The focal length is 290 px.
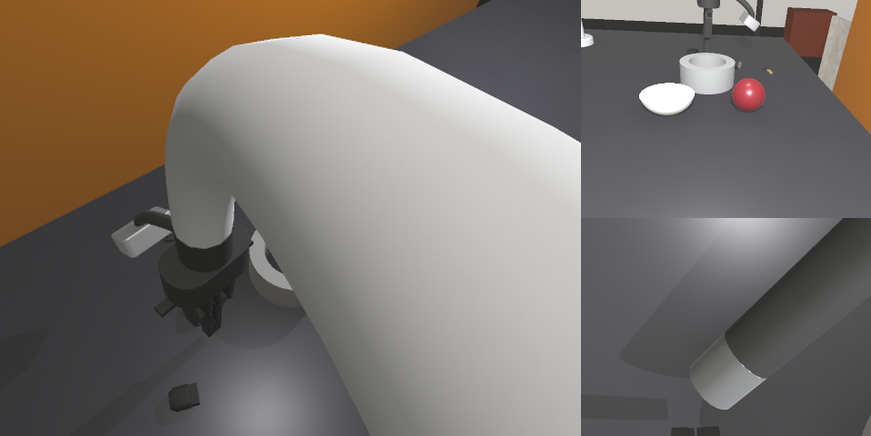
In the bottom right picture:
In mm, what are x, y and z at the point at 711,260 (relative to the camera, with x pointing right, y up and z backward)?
(-5, 21, -95)

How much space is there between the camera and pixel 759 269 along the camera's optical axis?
98 millimetres

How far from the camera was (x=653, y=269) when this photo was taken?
95 mm

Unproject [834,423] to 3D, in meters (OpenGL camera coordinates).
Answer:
(0.049, -0.043, -0.135)

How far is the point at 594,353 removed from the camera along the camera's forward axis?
109 mm

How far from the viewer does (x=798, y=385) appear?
0.403 feet

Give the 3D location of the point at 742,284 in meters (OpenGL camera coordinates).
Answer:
(0.005, 0.014, -0.100)

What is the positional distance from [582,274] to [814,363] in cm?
9.1

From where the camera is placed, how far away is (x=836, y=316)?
85 millimetres

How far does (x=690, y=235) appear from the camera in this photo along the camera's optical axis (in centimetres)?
9.1

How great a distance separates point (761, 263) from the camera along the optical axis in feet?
0.317

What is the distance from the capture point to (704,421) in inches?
5.13

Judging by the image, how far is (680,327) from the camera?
10.6 centimetres
